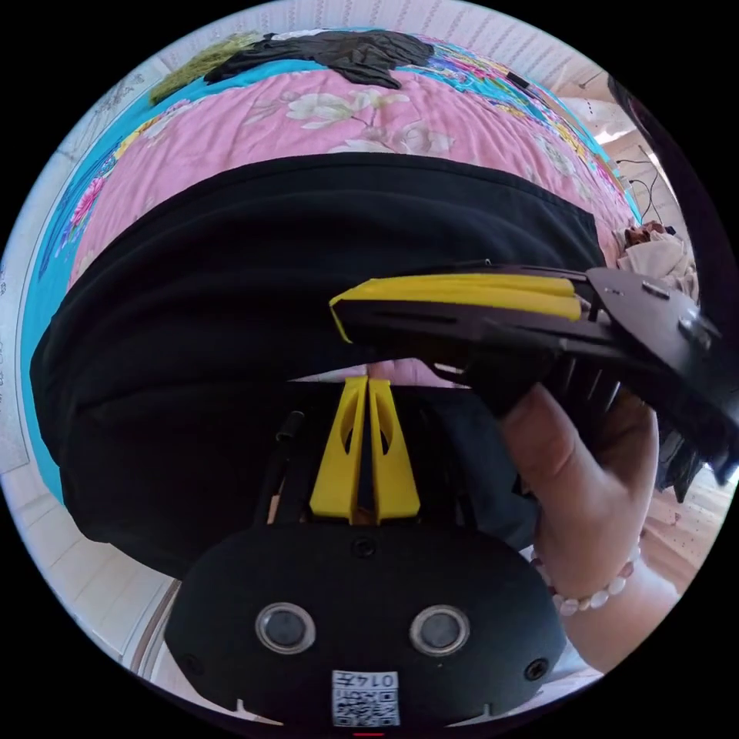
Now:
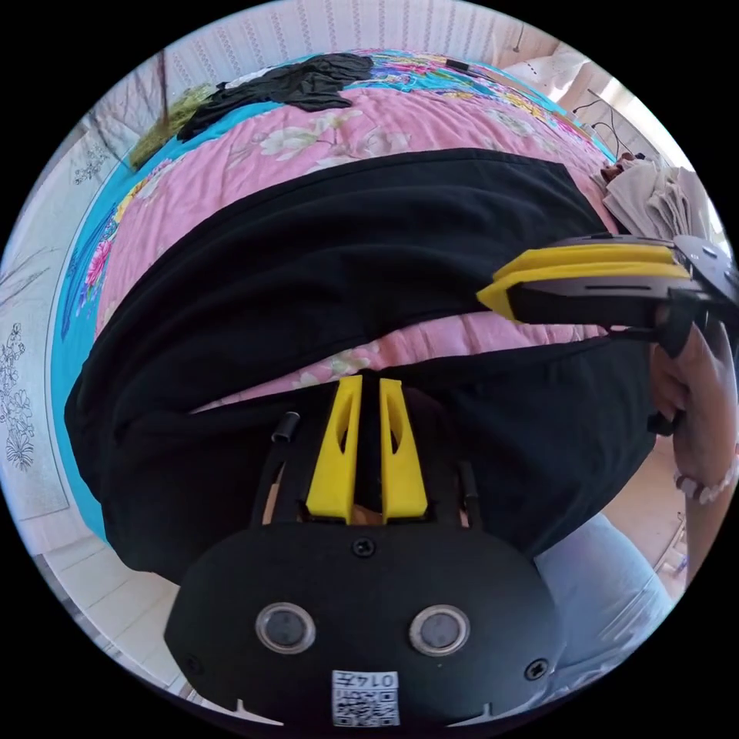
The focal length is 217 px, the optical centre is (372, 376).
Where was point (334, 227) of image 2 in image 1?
[348, 229]
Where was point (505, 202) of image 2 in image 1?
[529, 242]
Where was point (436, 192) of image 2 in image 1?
[466, 215]
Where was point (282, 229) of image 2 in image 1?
[289, 217]
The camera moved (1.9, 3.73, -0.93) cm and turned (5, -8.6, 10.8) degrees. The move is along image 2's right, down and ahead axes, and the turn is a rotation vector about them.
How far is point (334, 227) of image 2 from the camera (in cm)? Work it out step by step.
Same point in image 1: (348, 229)
Lens distortion: too large to triangulate
Estimated depth ≈ 17.3 cm
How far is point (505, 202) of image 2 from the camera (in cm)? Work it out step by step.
Same point in image 1: (529, 242)
Lens distortion: too large to triangulate
Estimated depth ≈ 18.9 cm
